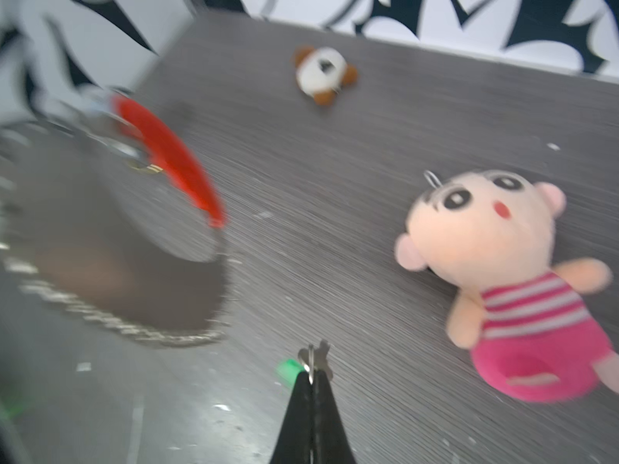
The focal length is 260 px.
pixel (569, 401) distance to camera - 21.4 centimeters
pixel (613, 233) observed depth - 25.1 centimeters
pixel (401, 146) depth (from camera) - 34.6 centimeters
spatial distance pixel (613, 233) to pixel (534, 297) - 15.4 centimeters
pixel (222, 417) depth estimate - 28.0 centimeters
pixel (444, 414) camera range - 23.2 centimeters
distance between pixel (444, 414) and pixel (332, 17) - 59.2 centimeters
